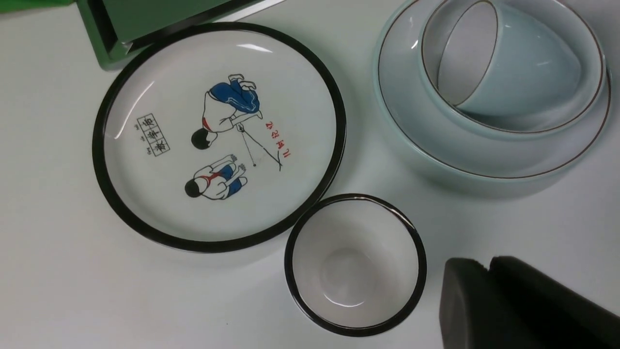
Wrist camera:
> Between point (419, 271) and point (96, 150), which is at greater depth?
point (96, 150)
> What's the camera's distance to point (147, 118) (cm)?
34.7
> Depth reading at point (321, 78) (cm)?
33.9
